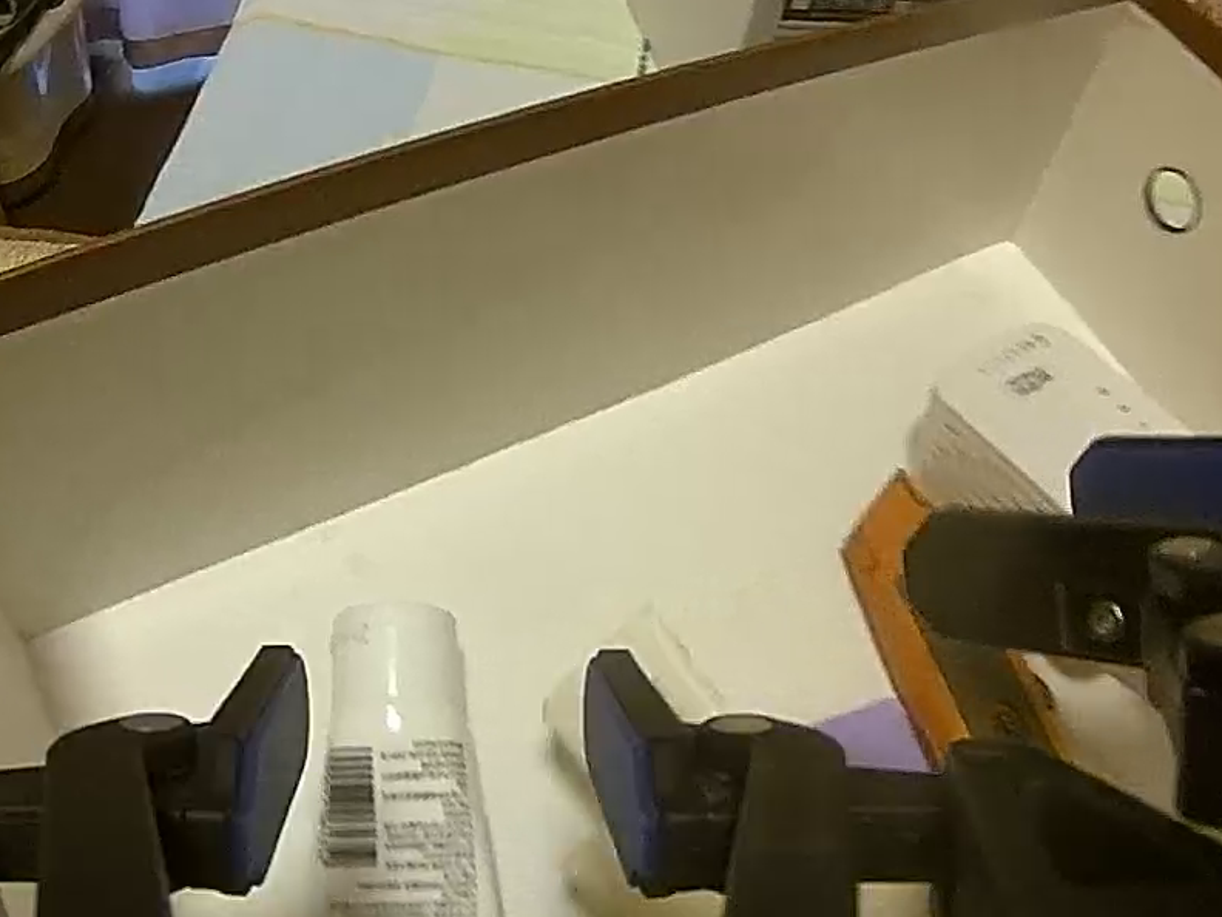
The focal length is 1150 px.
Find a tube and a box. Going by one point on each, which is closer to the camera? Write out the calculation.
Tube: at (403, 774), depth ≈ 22.5 cm
Box: at (480, 403), depth ≈ 27.5 cm
Comparison: 22.5 < 27.5
Closer: tube
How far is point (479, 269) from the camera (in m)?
0.235
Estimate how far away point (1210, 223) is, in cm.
28.2
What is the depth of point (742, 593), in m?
0.280
